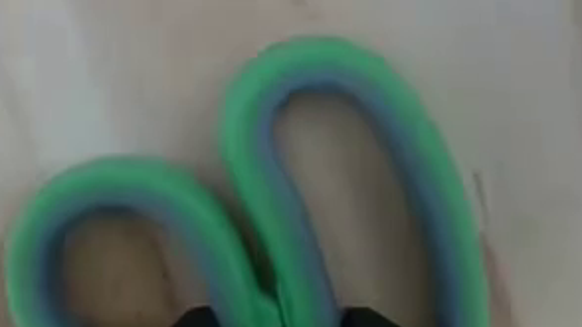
Quick one: depth of the scissors at <274, 296>? Give it in inches. Roughly is fine. Say it as you would aloud.
Four inches.
The point at <48, 288> from the point at <210, 308>, distance? Give it in inches. Roughly is fine. Say it as you would aloud.
One inch.
Find the depth of the point at <341, 70>. Give it in inches. Roughly is fine. Say it as you would aloud.
Three inches.
Range to the point at <78, 232>? Give it in inches. Roughly is fine. Say it as you would aloud.
Four inches.
